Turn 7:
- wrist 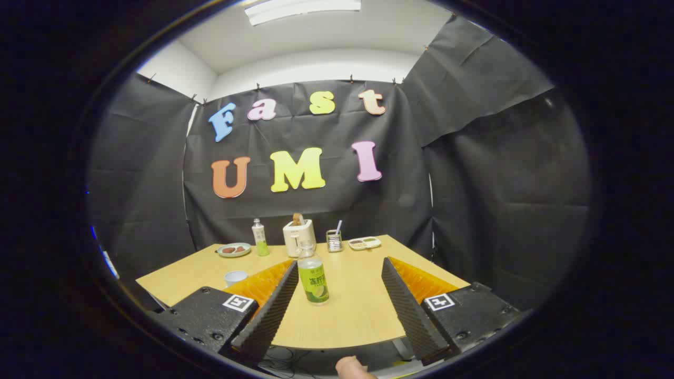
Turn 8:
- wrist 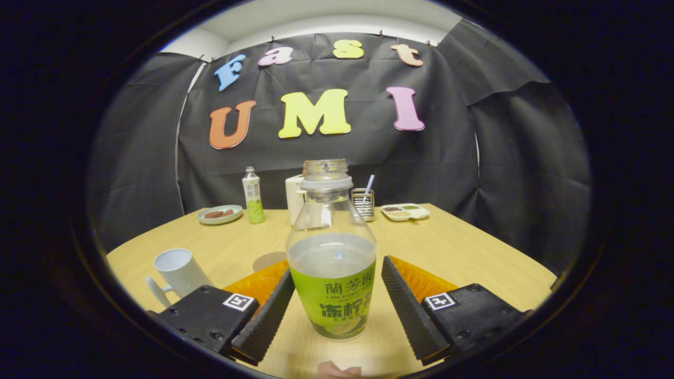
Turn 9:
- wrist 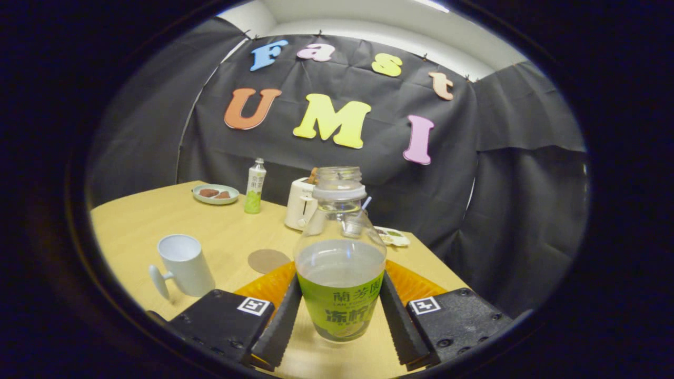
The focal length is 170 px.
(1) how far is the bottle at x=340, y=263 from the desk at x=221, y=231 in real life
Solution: 427 millimeters
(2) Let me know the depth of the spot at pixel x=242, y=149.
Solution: 718 millimeters
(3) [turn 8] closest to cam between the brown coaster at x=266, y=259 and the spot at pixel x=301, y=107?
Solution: The brown coaster at x=266, y=259
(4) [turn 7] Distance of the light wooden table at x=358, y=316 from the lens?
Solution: 276 millimeters
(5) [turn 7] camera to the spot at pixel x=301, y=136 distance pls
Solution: 1042 millimeters
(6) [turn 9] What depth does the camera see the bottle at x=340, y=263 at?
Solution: 96 millimeters
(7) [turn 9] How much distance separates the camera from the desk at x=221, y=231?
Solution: 363 millimeters
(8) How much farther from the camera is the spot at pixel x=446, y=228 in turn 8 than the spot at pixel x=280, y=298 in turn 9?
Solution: 314 millimeters
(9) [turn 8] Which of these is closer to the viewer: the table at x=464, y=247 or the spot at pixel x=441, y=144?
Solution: The table at x=464, y=247
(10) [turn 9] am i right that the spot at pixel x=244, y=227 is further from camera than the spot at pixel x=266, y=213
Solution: No
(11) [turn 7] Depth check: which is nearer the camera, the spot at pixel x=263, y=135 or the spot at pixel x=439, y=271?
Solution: The spot at pixel x=439, y=271
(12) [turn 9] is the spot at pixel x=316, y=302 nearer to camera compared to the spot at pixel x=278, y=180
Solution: Yes
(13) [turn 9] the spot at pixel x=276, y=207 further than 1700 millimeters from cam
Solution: No
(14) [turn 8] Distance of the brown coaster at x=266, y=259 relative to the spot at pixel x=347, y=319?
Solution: 262 millimeters
